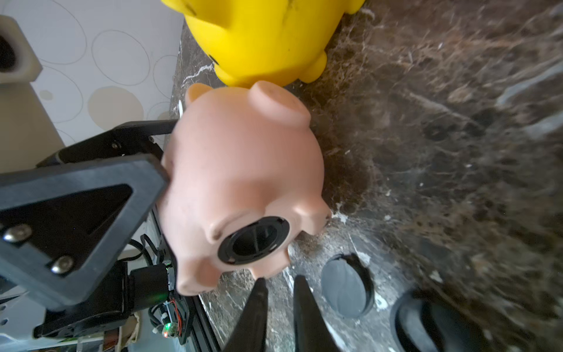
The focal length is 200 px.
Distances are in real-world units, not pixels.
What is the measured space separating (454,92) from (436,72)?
0.014 m

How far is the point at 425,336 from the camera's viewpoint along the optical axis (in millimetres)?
100

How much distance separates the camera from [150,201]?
0.308 feet

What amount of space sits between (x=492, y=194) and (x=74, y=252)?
20.0 cm

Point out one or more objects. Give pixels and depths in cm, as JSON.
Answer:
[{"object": "black round plug", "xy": [343, 289], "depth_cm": 12.8}]

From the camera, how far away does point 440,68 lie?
0.103m

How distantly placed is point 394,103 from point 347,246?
9.0 centimetres

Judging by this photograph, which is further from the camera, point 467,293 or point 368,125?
point 368,125

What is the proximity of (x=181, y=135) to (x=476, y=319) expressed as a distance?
0.521 ft

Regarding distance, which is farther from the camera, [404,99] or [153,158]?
[404,99]

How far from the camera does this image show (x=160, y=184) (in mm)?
92

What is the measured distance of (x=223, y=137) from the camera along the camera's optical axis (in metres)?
0.090

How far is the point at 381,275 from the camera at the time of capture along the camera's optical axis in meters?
0.118

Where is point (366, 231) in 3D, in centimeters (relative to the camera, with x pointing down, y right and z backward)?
(3.3, 5.5, -12.6)

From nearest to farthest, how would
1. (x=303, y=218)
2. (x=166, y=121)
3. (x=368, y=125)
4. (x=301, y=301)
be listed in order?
(x=301, y=301) → (x=303, y=218) → (x=368, y=125) → (x=166, y=121)

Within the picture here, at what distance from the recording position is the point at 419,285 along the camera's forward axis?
104mm

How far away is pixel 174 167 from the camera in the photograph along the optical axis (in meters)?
0.095

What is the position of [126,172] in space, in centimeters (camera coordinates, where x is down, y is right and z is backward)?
(-0.1, -6.9, -8.8)
